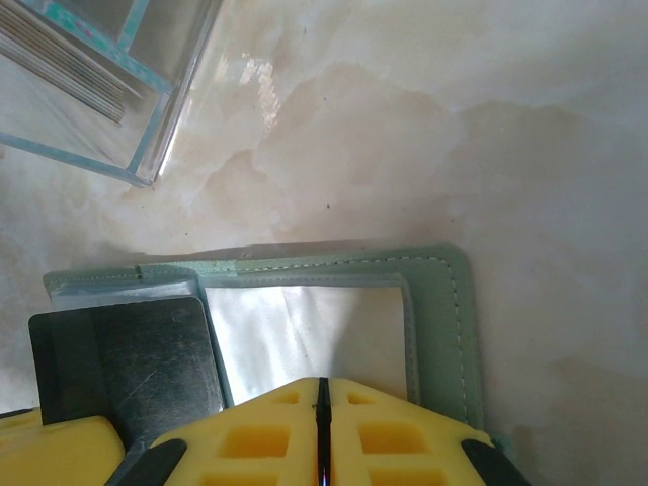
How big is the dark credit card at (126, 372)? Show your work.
True span ~ 4.5 cm
Edge pixels: (117, 305), (138, 449)
Span in the image = sqrt((138 - 117)**2 + (449 - 305)**2) = 146 px
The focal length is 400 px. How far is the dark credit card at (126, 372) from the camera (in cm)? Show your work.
Distance from the camera = focal length * true span / span in the image = 400 * 4.5 / 146 = 12.3 cm
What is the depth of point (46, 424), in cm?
11.9
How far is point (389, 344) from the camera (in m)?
0.090
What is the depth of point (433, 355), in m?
0.085
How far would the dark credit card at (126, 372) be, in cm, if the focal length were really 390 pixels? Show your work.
Distance from the camera = focal length * true span / span in the image = 390 * 4.5 / 146 = 12.0 cm
